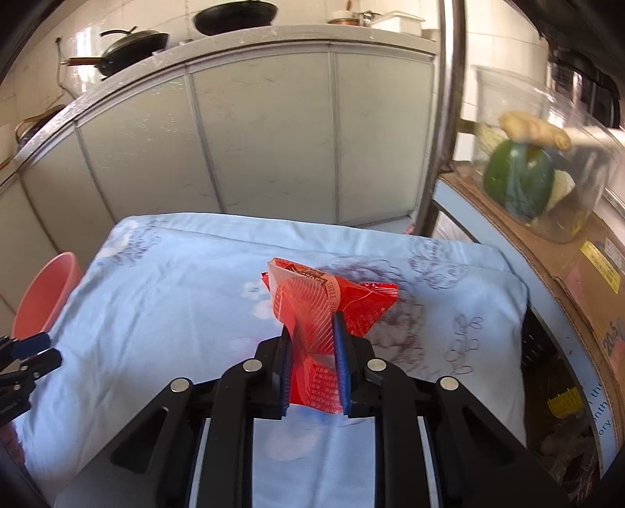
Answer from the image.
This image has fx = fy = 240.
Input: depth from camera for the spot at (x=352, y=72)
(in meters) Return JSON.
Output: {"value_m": 0.539}
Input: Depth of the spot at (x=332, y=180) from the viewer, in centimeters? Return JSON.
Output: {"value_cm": 78.1}
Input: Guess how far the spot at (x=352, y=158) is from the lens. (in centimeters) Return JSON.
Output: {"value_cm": 74.1}
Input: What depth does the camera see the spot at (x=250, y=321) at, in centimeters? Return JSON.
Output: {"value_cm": 18.5}
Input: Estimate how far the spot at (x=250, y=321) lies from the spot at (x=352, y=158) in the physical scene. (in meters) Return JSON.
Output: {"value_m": 0.697}
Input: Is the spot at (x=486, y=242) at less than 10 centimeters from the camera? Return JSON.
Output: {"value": false}
